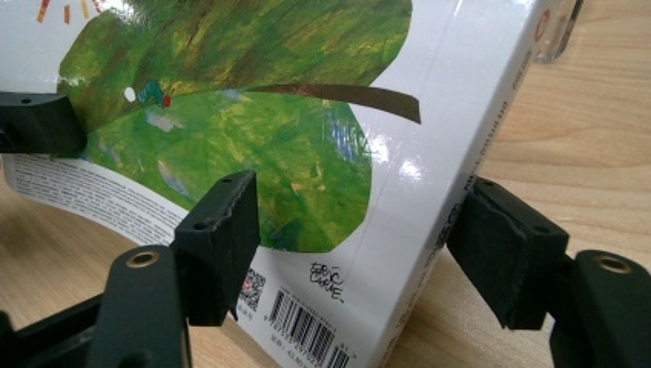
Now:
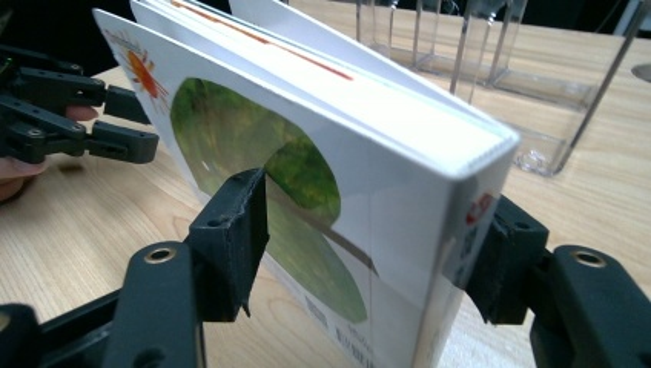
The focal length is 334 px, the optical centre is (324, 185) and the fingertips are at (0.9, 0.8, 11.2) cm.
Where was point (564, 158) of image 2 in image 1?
[565, 37]
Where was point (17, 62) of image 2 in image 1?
out of view
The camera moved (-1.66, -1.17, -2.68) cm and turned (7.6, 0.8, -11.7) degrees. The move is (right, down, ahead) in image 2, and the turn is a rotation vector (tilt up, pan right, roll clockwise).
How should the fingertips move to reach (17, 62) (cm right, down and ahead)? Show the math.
Match in image 1: out of view, so can't triangulate
Depth ≈ 23.0 cm
Right of the camera ≈ -21.3 cm
Down from the camera ≈ -8.5 cm
Offset = (right, down, depth) − fingertips = (-21.3, -8.5, 23.0) − (0.9, 0.8, 11.2) = (-22.2, -9.3, 11.8) cm
Between the fingers? no
